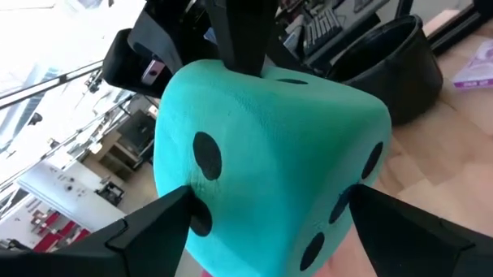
the move, not forward, that aims the claw at the teal die, in millimetres? Roughly is fine. Correction is 5mm left and 26mm up.
